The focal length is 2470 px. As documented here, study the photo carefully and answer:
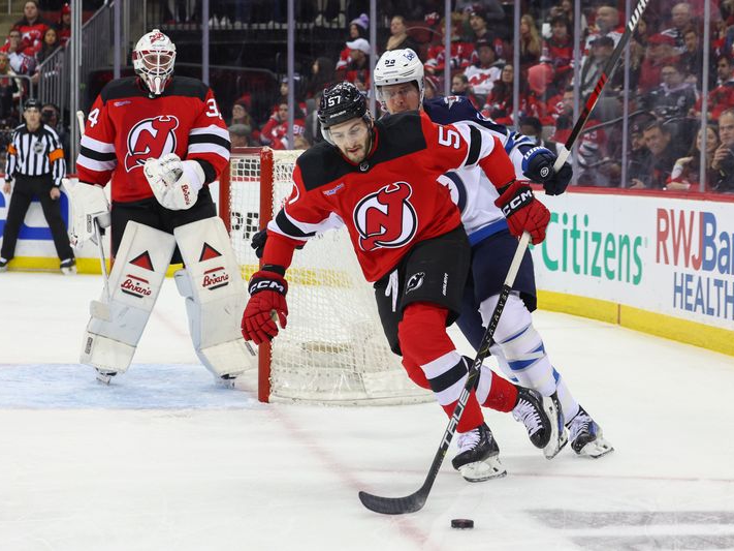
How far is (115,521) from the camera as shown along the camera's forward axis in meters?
5.34

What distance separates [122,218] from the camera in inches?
348

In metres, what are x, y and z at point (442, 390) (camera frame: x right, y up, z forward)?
(0.18, -0.27, 5.92)

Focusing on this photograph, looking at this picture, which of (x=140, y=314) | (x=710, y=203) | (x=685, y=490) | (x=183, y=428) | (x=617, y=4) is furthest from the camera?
(x=617, y=4)

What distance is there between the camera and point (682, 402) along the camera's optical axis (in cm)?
855

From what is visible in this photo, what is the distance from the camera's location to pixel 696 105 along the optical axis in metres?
14.6

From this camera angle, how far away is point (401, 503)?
5481 millimetres

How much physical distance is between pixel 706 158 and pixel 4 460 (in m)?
7.92

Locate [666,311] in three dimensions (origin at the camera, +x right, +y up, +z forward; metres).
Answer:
(1.42, -0.17, 11.69)

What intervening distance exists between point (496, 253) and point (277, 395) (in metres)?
1.99

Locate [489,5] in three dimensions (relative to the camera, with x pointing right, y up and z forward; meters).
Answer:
(0.90, 1.98, 18.10)

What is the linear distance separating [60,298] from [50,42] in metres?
5.47

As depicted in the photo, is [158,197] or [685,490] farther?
[158,197]

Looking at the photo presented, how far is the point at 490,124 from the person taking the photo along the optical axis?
261 inches

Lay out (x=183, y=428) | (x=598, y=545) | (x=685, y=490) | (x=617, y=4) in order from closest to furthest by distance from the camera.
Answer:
(x=598, y=545) < (x=685, y=490) < (x=183, y=428) < (x=617, y=4)

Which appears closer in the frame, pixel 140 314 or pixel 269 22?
pixel 140 314

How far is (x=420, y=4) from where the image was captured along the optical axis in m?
18.1

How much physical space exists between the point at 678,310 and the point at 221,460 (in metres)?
5.18

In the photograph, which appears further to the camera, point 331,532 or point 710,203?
point 710,203

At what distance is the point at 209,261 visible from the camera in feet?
29.1

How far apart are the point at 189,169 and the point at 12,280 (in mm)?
7966

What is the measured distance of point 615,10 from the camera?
16804mm

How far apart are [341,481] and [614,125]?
997cm
